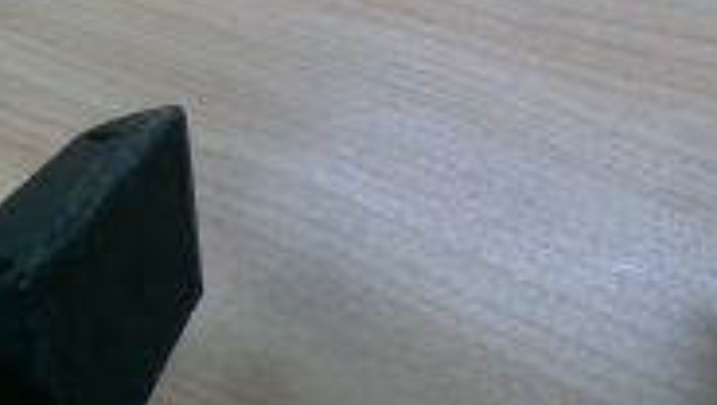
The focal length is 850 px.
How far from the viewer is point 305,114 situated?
131mm

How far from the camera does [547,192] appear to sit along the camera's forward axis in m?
0.122

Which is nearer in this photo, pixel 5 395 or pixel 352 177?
pixel 5 395

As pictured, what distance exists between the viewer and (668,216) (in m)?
0.119

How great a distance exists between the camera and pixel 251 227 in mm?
124

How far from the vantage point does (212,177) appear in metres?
0.128

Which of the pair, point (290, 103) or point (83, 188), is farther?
point (290, 103)

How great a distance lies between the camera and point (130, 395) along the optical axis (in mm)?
80

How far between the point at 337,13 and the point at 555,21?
36 millimetres

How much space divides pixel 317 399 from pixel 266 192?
3.1 cm

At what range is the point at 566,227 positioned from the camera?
0.392 feet

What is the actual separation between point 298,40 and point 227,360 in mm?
52

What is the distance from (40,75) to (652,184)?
0.096 metres

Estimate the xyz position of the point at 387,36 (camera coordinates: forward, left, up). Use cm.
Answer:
(13.6, -0.5, 2.7)

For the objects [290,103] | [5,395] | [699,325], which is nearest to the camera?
[5,395]

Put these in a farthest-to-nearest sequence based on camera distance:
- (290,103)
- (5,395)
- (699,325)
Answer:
(290,103) → (699,325) → (5,395)

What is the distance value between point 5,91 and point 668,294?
0.105 metres

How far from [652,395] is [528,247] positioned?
2.5cm

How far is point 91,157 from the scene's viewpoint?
81 millimetres

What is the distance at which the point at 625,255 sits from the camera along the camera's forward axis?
117 millimetres

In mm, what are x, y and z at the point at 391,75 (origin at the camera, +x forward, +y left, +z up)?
(133, -5, 20)

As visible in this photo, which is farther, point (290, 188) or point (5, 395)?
point (290, 188)

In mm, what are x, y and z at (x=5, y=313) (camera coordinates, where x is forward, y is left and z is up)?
(64, 25, -8)
